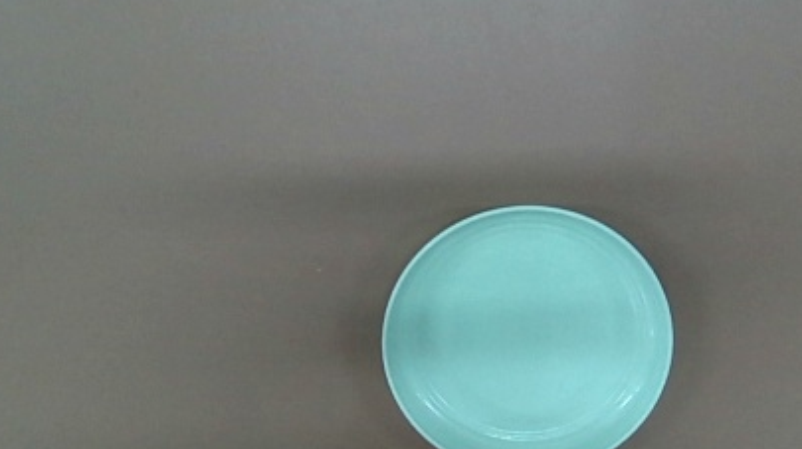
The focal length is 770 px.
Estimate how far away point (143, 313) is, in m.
0.544
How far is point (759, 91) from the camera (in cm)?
50.3
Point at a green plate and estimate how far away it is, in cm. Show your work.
Location: (529, 321)
Endpoints: (383, 341), (672, 341)
Size in pixels = 672 - 383 = 289 px
True size ≈ 19.7 cm
Depth = focal length · true size / size in pixels = 770 · 19.7 / 289 = 52.5 cm
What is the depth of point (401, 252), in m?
0.533
